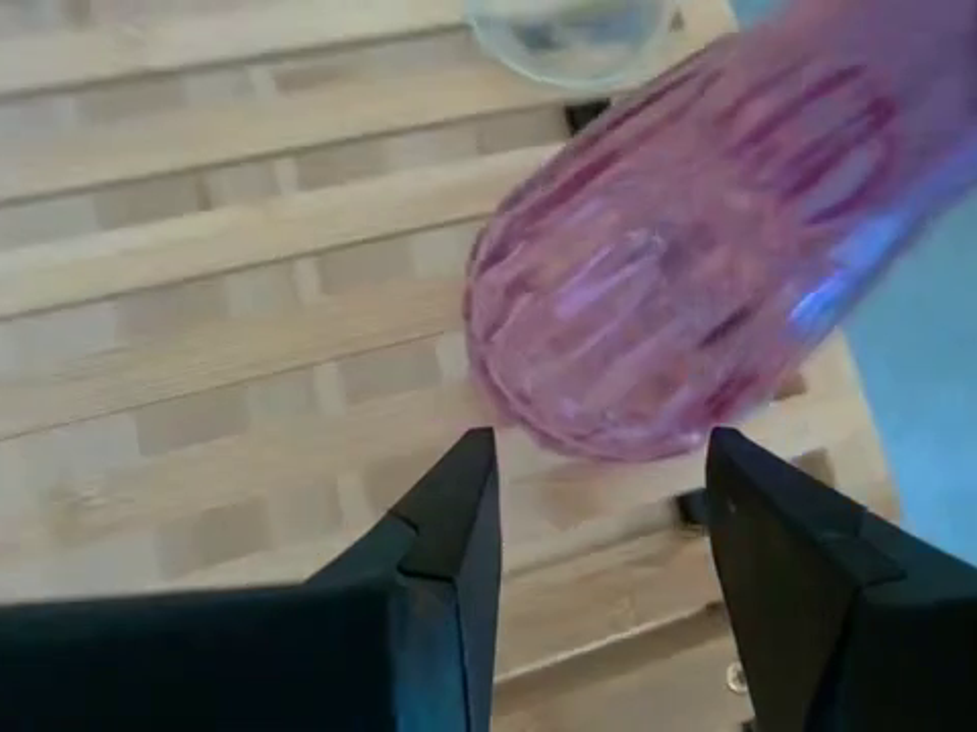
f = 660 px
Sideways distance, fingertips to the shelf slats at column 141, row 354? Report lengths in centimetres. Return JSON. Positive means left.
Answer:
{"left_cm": 10.3}
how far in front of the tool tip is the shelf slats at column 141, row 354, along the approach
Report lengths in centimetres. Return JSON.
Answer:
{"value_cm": 4.8}
